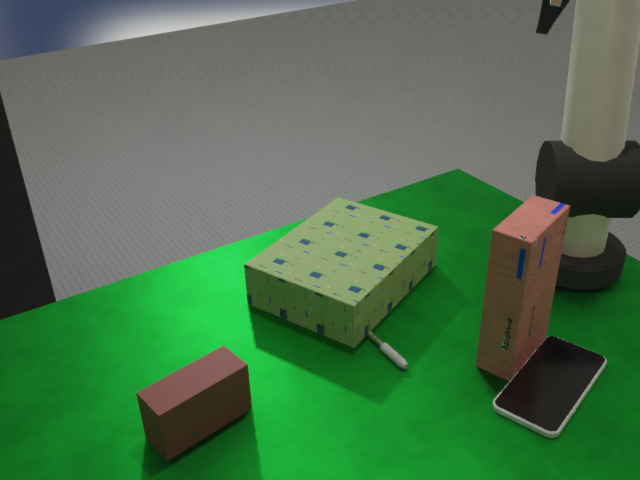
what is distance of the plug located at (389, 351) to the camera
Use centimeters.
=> About 78.9 cm from the camera.
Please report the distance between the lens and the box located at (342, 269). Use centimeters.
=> Depth: 84.2 cm.
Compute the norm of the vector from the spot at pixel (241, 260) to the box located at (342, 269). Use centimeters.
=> They're about 19.4 cm apart.
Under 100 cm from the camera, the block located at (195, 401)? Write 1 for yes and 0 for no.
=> 1
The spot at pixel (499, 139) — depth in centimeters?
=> 323.0 cm.
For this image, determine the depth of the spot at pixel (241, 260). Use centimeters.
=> Approximately 97.8 cm.
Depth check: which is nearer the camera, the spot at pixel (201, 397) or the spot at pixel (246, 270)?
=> Should be the spot at pixel (201, 397).
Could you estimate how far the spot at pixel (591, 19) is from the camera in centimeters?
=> The spot at pixel (591, 19) sits about 79.4 cm away.
